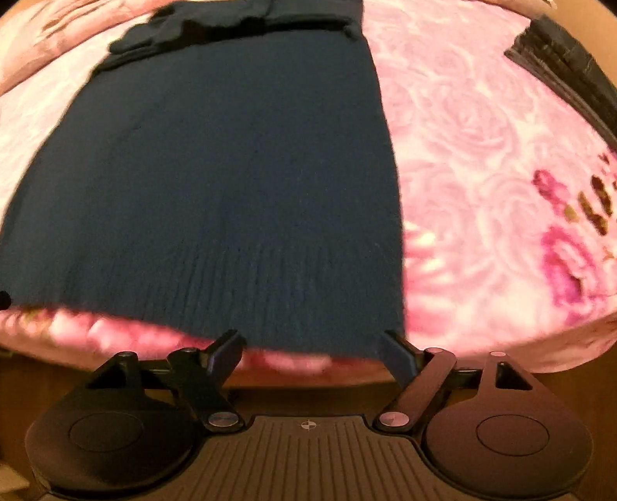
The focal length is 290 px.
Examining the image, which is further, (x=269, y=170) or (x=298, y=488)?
(x=269, y=170)

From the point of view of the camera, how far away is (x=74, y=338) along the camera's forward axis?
6.84 inches

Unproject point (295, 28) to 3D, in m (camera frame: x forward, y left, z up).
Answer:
(0.303, 0.017, 0.297)

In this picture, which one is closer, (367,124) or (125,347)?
(125,347)

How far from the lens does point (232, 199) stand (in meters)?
0.20

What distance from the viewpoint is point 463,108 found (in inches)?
9.84

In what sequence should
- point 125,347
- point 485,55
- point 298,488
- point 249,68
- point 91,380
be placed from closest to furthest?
point 298,488, point 91,380, point 125,347, point 249,68, point 485,55

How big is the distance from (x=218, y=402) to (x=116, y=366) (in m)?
0.04

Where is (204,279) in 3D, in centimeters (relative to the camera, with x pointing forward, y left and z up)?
(18.0, 6.8, -1.8)

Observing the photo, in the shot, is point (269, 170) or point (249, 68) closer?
point (269, 170)

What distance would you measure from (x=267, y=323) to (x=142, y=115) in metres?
0.26

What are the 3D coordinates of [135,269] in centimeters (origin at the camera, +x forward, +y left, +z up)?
(18.3, 12.6, -1.2)

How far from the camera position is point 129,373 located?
0.07m

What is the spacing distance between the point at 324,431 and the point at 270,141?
213mm

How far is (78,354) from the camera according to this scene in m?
0.17

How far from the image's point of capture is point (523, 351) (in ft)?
0.55

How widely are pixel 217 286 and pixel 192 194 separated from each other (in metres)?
0.08

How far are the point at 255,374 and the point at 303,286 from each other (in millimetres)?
63

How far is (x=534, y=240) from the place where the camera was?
18.8 centimetres

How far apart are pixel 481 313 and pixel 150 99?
378mm

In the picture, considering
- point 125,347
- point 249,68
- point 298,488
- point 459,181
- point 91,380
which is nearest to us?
point 298,488

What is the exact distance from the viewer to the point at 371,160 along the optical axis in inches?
8.30

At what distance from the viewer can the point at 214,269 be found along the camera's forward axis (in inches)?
7.17
